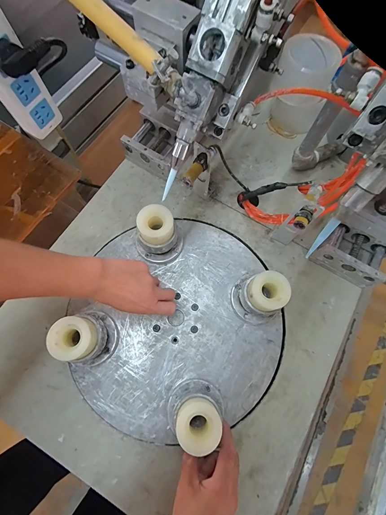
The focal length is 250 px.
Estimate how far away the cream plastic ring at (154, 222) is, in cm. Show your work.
Endpoints: (154, 203), (154, 245)
Real span ≈ 6.2 cm
Span in pixels = 245 - 203 = 42 px
Distance from the camera = focal length × real span / span in pixels = 250 × 6.2 / 42 = 36.9 cm
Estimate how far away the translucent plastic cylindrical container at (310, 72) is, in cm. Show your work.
Endpoints: (319, 35), (280, 134)
Real span ≈ 20.0 cm
Span in pixels = √((319 - 280)² + (134 - 35)²) = 106 px
Distance from the camera = focal length × real span / span in pixels = 250 × 20.0 / 106 = 47.2 cm
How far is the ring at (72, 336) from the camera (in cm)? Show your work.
Endpoints: (45, 338), (98, 338)
Real span ≈ 6.8 cm
Span in pixels = 98 - 45 = 53 px
Distance from the camera = focal length × real span / span in pixels = 250 × 6.8 / 53 = 32.1 cm
